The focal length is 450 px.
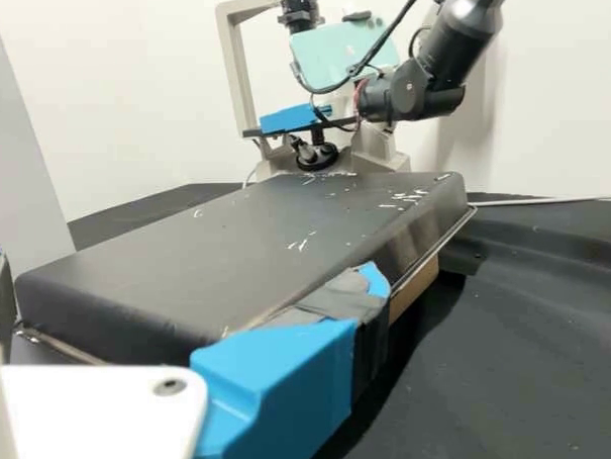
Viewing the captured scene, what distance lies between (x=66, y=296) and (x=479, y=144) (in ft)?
2.25

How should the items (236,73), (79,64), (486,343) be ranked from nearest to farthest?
(486,343) < (236,73) < (79,64)

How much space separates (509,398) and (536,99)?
1.828ft

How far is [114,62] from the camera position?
114.1 cm

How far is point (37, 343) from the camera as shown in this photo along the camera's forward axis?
354mm

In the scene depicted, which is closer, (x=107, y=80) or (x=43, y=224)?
(x=43, y=224)

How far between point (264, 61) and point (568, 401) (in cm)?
90.8

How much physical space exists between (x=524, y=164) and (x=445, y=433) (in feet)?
1.91

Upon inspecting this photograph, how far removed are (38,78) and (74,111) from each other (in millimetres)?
96

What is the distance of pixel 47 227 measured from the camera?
16.83 inches

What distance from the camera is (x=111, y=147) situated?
115.1 cm

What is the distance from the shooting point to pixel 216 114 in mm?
1153

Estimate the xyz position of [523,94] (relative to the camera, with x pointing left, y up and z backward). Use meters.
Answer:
(-0.346, 0.214, -0.723)

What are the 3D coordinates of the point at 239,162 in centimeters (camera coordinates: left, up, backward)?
(17.0, 17.4, -116.6)

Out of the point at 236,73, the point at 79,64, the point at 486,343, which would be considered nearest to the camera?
the point at 486,343

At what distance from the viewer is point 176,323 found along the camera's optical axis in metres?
0.25

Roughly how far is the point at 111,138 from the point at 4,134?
0.80 meters

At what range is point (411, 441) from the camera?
0.966 feet

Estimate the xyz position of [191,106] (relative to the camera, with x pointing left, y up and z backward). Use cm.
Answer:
(30.1, 32.4, -119.4)

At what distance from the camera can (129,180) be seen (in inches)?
47.32

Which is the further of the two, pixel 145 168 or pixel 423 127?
pixel 145 168

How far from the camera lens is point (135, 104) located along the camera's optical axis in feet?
3.91
